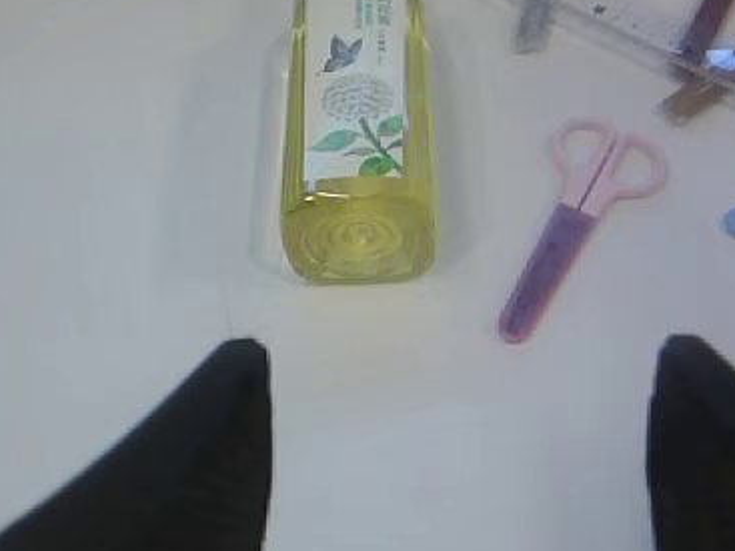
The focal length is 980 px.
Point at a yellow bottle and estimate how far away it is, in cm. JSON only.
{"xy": [357, 223], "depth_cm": 37.1}
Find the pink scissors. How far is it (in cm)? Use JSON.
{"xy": [593, 187], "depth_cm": 44.1}
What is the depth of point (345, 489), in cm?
35.6
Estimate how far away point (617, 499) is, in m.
0.35
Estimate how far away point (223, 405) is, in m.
0.10
